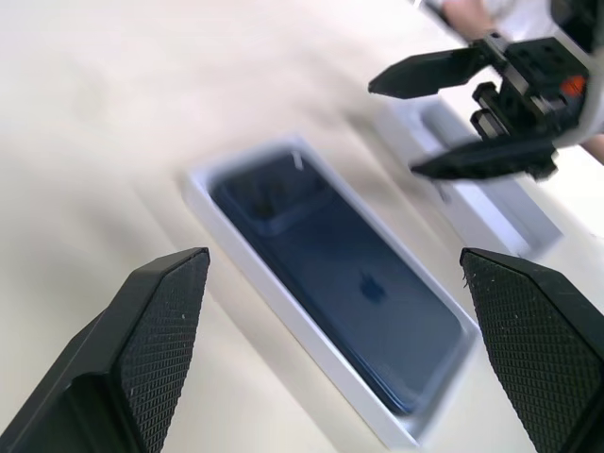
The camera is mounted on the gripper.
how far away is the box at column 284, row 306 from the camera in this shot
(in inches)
About 7.3 in
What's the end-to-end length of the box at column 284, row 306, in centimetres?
About 17.6 cm
